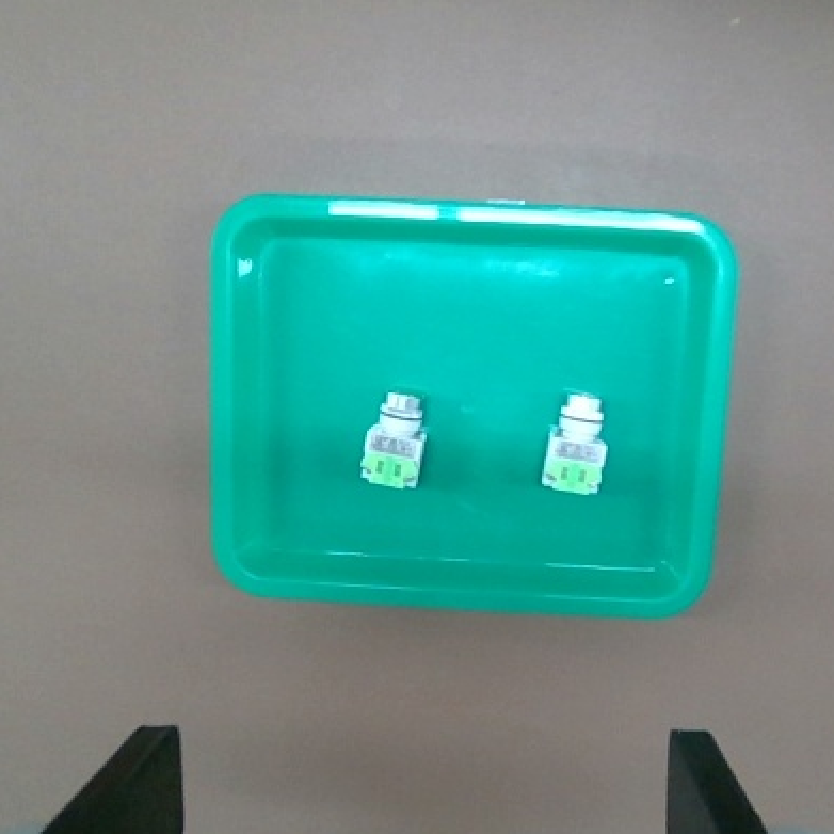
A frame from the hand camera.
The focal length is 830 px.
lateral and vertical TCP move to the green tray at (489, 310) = 16 millimetres right, 111 millimetres up
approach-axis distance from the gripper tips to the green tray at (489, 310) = 396 millimetres
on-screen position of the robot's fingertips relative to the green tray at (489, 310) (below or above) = below
